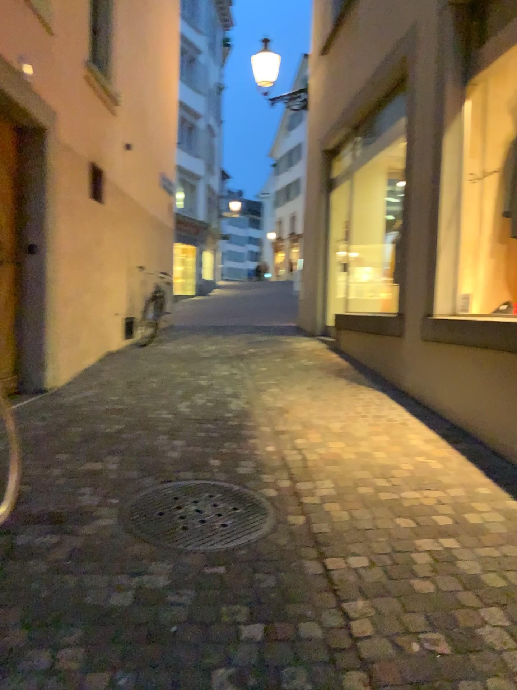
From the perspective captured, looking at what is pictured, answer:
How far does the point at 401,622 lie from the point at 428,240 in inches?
126

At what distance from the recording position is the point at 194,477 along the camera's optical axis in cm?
307

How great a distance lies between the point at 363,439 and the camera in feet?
12.3

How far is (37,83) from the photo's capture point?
4316mm

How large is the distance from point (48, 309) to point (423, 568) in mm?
3453

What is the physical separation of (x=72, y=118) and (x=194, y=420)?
2.73 meters

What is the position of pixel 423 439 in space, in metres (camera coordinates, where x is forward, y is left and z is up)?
(3.72, -1.07, -0.66)

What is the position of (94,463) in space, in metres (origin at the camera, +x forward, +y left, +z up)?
(3.13, 0.89, -0.69)

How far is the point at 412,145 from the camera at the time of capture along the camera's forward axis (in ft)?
14.7

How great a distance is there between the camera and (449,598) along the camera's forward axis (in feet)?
6.70

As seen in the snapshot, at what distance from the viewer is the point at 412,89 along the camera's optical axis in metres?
4.42

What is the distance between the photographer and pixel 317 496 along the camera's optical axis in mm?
2920

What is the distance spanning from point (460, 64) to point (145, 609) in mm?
4290

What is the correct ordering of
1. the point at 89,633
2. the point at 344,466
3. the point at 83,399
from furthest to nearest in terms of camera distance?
the point at 83,399
the point at 344,466
the point at 89,633

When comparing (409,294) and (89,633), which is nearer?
(89,633)

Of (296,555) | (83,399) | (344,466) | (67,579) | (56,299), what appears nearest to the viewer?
(67,579)

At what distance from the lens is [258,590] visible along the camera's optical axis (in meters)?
2.07

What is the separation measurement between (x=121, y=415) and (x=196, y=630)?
94.3 inches

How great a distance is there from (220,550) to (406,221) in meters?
3.14

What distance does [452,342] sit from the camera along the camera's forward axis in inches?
153

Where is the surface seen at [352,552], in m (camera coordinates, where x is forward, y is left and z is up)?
(2.37, -0.39, -0.88)

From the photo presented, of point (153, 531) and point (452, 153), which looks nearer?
point (153, 531)

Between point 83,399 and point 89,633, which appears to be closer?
point 89,633
